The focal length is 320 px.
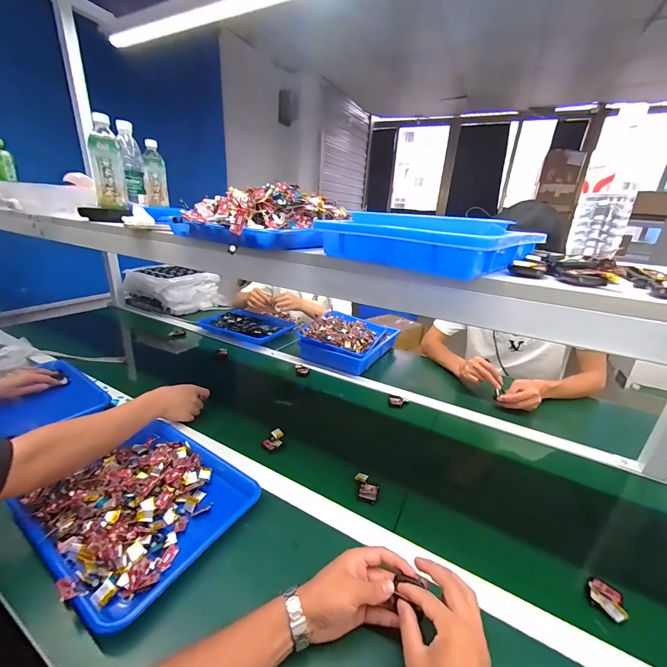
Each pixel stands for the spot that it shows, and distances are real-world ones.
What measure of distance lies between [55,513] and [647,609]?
828 millimetres

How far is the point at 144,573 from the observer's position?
409 millimetres

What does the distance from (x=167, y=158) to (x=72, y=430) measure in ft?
4.750

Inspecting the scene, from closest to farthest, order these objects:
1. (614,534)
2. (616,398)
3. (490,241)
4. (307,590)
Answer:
(490,241) < (307,590) < (614,534) < (616,398)

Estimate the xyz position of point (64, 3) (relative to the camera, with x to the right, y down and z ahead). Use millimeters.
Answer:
(-821, -1007, 967)

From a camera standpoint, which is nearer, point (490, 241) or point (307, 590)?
point (490, 241)

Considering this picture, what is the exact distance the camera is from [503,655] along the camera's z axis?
1.269 ft

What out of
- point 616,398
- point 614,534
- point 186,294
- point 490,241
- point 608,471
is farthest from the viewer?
point 616,398

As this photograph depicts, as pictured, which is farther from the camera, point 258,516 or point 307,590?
point 258,516

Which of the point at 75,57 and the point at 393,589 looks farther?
the point at 75,57

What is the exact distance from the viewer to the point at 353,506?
0.549 meters

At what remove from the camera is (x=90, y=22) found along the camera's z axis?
108.1cm

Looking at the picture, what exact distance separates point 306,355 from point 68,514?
0.647 m

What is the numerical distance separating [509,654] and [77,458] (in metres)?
0.655

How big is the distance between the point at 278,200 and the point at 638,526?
0.941 meters

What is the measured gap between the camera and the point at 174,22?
50.37 inches

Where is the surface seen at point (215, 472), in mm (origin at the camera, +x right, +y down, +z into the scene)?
(-215, 252, 576)

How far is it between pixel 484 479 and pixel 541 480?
0.580 feet

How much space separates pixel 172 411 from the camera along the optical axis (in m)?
0.675

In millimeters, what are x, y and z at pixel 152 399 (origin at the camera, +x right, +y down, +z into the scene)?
(-363, 133, 637)

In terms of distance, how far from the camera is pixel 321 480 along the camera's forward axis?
58.5 cm

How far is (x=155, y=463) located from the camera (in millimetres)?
566

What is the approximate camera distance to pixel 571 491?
3.345ft
